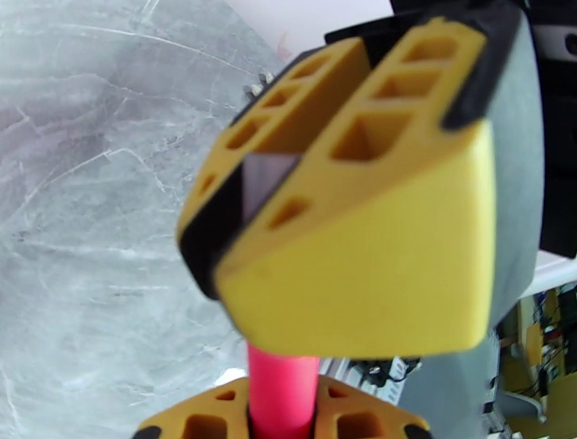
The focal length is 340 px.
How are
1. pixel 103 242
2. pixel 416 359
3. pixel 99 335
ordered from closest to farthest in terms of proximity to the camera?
pixel 99 335 < pixel 103 242 < pixel 416 359

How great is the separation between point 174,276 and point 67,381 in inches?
5.29

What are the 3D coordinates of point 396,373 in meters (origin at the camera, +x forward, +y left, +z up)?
(0.408, -0.150, -0.212)

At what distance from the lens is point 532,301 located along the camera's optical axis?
158.6 centimetres

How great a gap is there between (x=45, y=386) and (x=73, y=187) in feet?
0.545

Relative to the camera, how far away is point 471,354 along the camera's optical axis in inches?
24.24

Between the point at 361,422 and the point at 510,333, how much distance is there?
2.045m

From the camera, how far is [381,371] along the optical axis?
0.381m

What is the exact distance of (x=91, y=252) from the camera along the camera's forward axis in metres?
0.233

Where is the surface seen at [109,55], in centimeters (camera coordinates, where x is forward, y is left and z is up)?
(30.8, 20.8, 19.3)

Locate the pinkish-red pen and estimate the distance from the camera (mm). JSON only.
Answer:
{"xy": [284, 384], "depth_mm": 66}

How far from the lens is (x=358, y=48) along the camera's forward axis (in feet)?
0.226

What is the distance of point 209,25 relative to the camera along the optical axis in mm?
453

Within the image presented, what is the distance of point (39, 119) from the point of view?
23.1 cm

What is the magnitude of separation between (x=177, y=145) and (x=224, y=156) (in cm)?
29.3

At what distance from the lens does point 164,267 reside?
0.272 meters

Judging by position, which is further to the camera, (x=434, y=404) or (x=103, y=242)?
(x=434, y=404)

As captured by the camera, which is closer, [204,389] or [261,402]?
[261,402]
